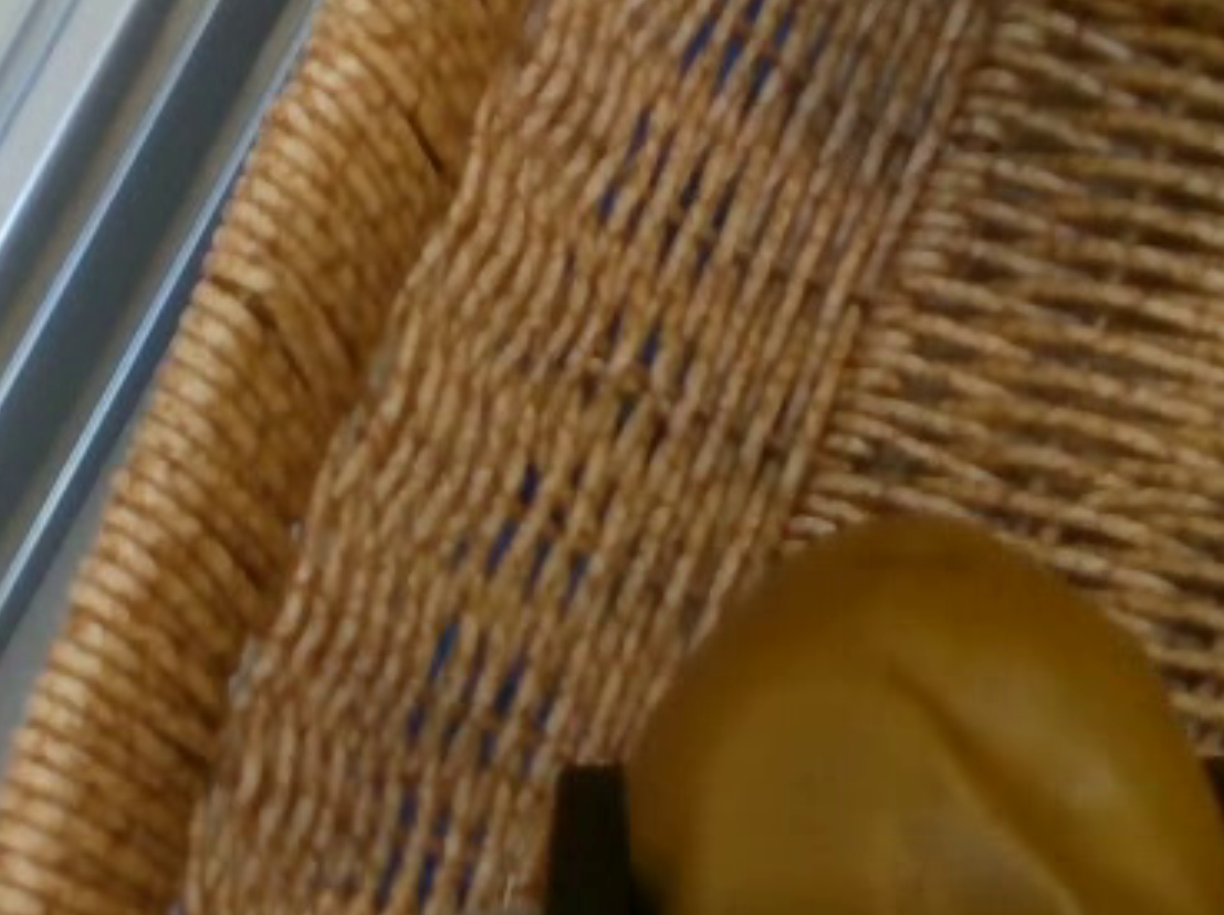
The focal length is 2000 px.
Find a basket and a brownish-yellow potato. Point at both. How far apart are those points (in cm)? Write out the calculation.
Basket: pixel (814, 127), depth ≈ 23.9 cm
Brownish-yellow potato: pixel (940, 873), depth ≈ 14.5 cm
Offset in the image plane ≈ 7.2 cm
Depth offset = 23.9 - 14.5 = 9.4 cm
Total distance = √(offset in the image plane² + depth offset²) = √(7.2² + 9.4²) = 11.8 cm
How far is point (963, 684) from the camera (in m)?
0.153
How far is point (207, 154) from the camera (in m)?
0.357
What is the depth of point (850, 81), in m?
0.240
